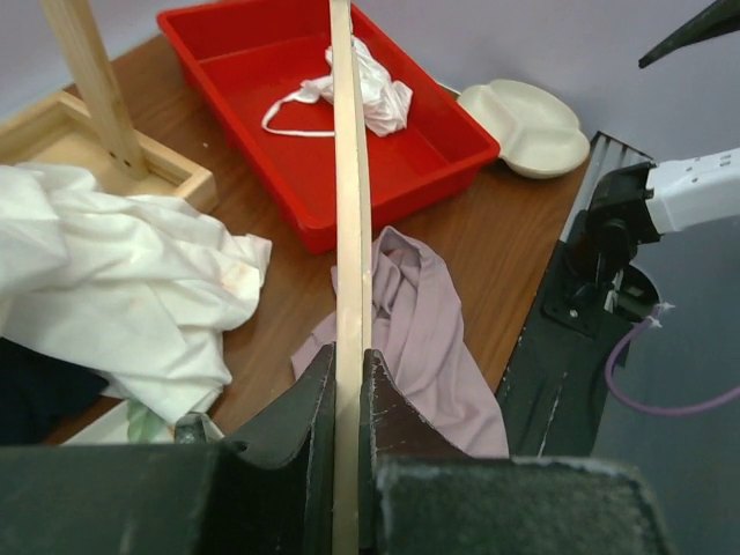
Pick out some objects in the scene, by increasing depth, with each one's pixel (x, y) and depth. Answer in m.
1. black cloth: [37, 391]; 0.364 m
2. white cloth: [140, 291]; 0.412 m
3. mauve cloth: [417, 324]; 0.458 m
4. wooden box: [58, 128]; 0.557 m
5. white cloth: [386, 102]; 0.637 m
6. white divided plate: [539, 137]; 0.688 m
7. red plastic tray: [243, 57]; 0.712 m

